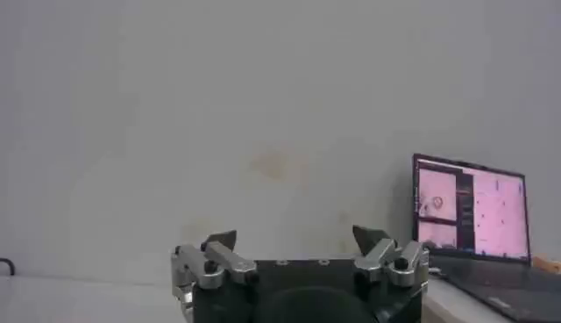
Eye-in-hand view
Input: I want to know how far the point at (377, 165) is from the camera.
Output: about 751 mm
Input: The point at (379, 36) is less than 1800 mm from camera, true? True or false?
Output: true
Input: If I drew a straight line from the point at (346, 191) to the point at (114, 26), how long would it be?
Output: about 661 mm
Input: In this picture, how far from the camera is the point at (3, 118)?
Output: about 602 mm
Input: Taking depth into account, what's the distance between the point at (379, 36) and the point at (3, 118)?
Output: about 889 mm
